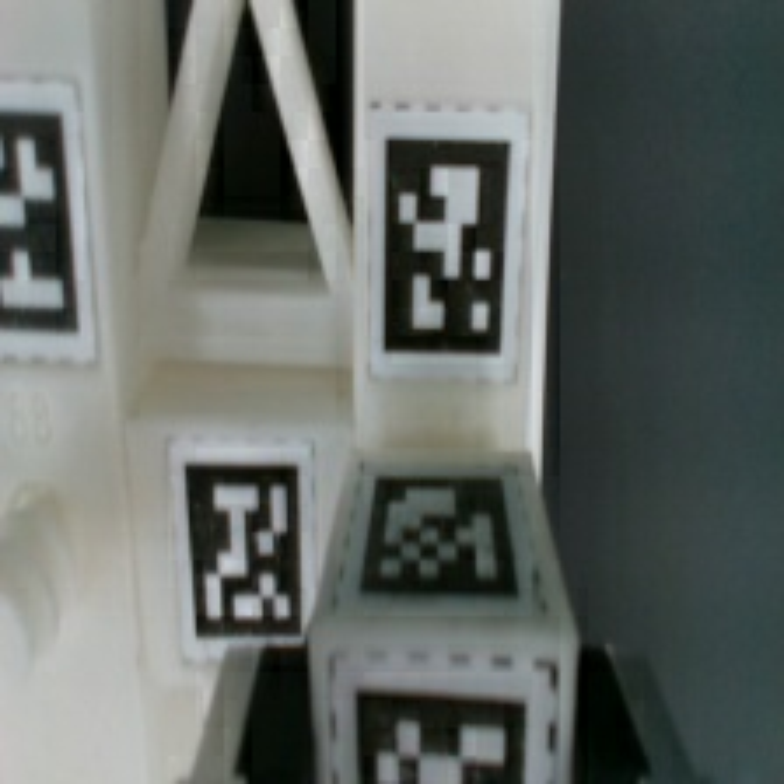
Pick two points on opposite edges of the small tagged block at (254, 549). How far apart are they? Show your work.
Real span ~ 2.4 cm
Edge pixels: (180, 549), (309, 549)
Span in the image = 309 - 180 = 129 px
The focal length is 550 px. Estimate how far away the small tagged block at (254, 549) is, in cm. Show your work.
Distance = focal length * real span / span in the image = 550 * 2.4 / 129 = 10.2 cm
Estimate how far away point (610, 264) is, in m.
0.193
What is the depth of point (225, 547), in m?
0.104
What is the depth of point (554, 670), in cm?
6.4
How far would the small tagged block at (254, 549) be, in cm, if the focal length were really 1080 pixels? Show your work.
Distance = focal length * real span / span in the image = 1080 * 2.4 / 129 = 20.1 cm
